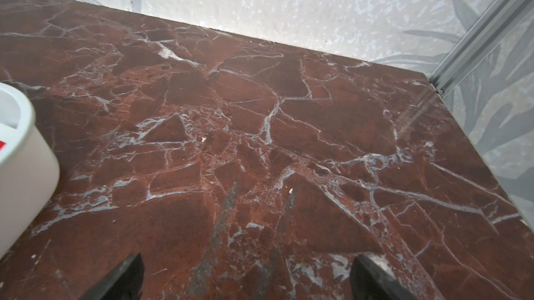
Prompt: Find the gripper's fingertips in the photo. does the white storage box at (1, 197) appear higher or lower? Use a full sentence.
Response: In the photo, the white storage box at (1, 197) appears higher than the gripper's fingertips.

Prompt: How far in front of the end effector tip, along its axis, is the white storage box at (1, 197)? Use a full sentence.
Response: The gripper's remaining advance to be level with the white storage box at (1, 197) is 34 mm.

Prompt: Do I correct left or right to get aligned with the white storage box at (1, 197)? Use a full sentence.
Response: Relative to my fingers, the white storage box at (1, 197) is on my left.

